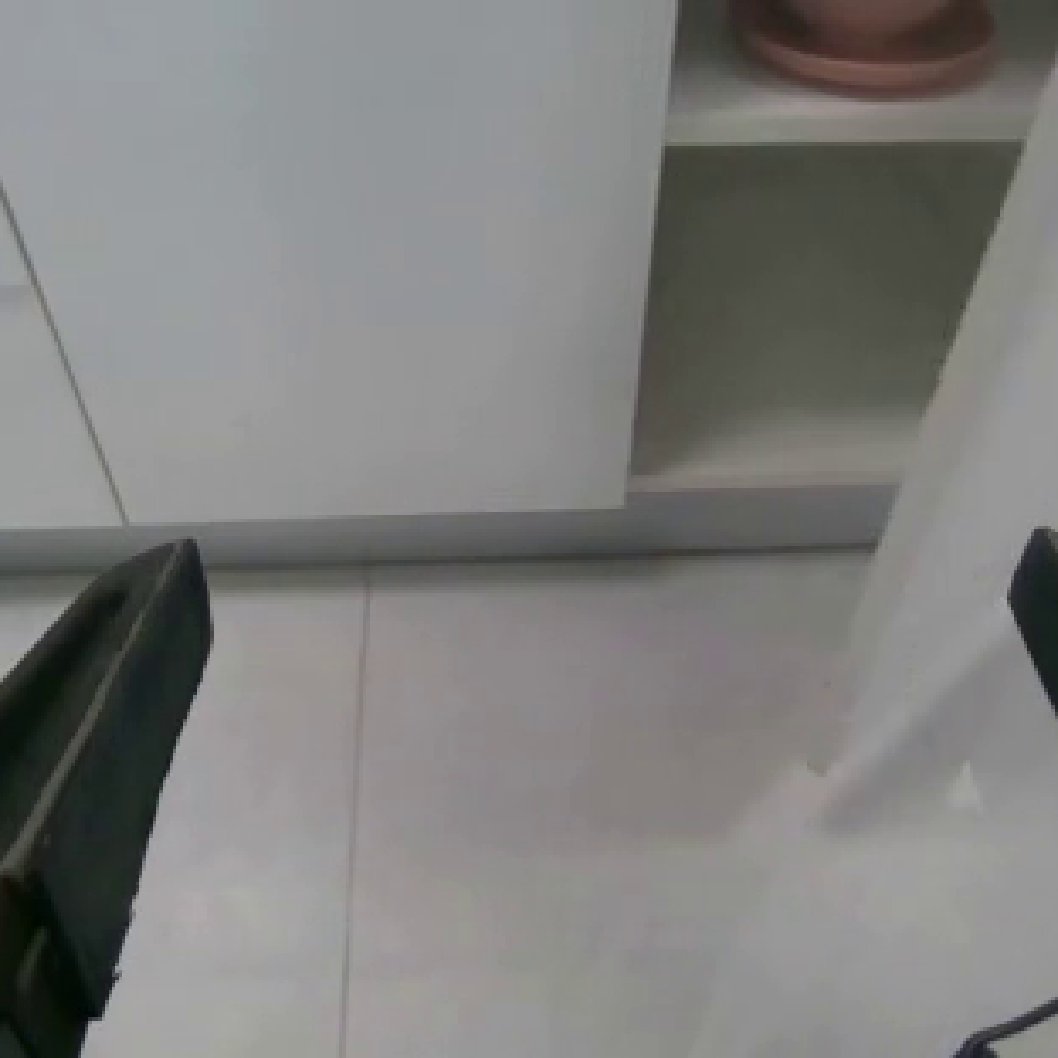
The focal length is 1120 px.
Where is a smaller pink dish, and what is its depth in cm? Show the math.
Pixel: (934, 62)
Endpoints: (747, 49), (991, 49)
Span in pixels = 991 - 747 = 244 px
True span: about 15.4 cm
Depth = focal length * true span / span in pixels = 1120 * 15.4 / 244 = 70.7 cm
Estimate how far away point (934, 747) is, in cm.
89.3
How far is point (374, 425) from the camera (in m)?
0.815
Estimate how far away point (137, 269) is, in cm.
69.8
